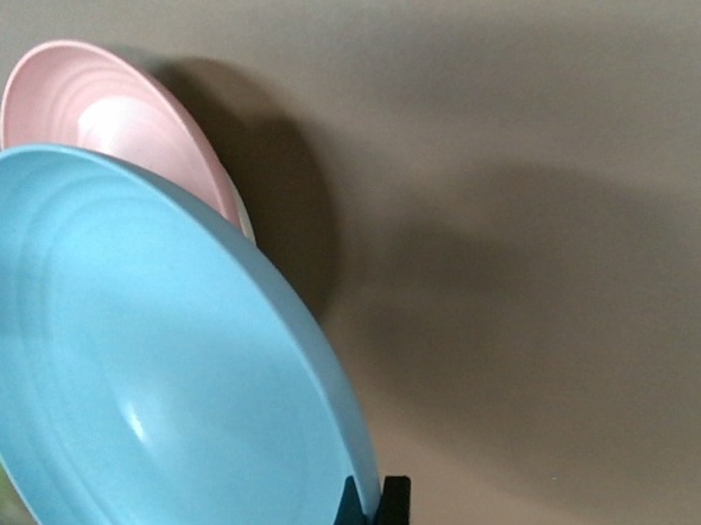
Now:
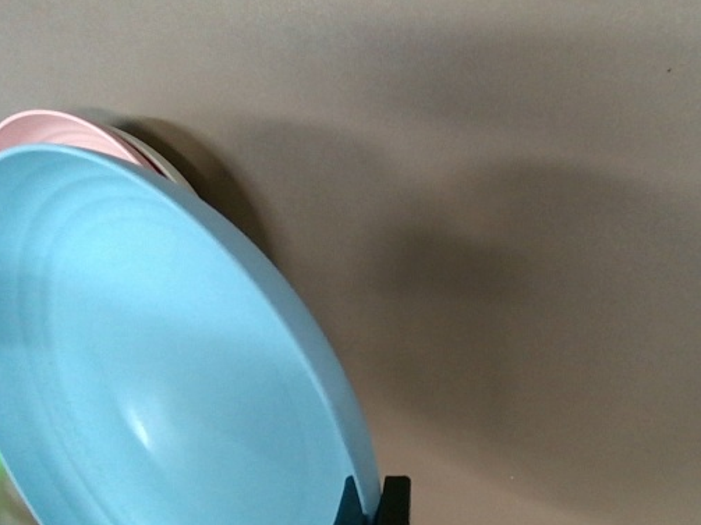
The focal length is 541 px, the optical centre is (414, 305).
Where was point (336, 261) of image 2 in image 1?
[378, 250]
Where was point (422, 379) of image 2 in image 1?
[465, 375]
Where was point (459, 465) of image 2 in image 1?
[498, 464]
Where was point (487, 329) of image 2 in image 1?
[538, 324]
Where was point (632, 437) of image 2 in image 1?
[688, 439]
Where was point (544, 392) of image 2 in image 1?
[596, 390]
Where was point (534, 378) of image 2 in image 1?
[586, 376]
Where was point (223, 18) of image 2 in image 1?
out of view
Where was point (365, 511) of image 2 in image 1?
on the gripper
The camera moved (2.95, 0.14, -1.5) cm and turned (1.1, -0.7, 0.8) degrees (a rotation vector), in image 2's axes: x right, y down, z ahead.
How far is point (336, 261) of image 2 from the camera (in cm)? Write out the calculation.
Match in image 1: (378, 250)
Lens distortion: small
Corrected for the turn = (378, 250) rotated by (-1.1, 0.7, -0.8) degrees = (384, 261)
Disparity in x = 384 − 336 = 48 px
Pixels from centre = 384 − 414 = -30 px
Depth = (focal length × move right − pixels from centre × move ahead) ÷ disparity = (541 × 2.95 − (-30) × (-1.5)) ÷ 48 = (1595.95 − 45) ÷ 48 = 1550.95 ÷ 48 = 32.3 cm
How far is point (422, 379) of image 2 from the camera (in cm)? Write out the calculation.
Match in image 1: (465, 375)
Lens distortion: small
Corrected for the turn = (465, 375) rotated by (-1.1, 0.7, -0.8) degrees = (473, 385)
Disparity in x = 473 − 422 = 51 px
Pixels from centre = 473 − 414 = 59 px
Depth = (focal length × move right − pixels from centre × move ahead) ÷ disparity = (541 × 2.95 − 59 × (-1.5)) ÷ 51 = (1595.95 − (-88.5)) ÷ 51 = 1684.45 ÷ 51 = 33.0 cm
